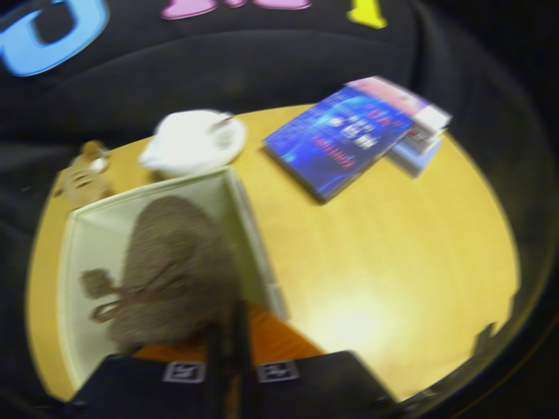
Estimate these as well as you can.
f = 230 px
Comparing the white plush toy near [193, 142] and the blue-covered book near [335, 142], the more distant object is the blue-covered book.
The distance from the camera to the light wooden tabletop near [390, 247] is 12.9 inches.
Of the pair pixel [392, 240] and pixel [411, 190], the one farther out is pixel [411, 190].
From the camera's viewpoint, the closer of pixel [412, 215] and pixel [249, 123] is pixel [412, 215].
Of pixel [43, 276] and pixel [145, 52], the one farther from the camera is pixel [145, 52].
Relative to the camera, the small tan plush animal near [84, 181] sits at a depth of 14.3 inches.
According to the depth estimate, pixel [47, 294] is 10.0 inches from the camera.
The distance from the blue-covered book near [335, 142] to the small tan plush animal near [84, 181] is 21.0 inches.
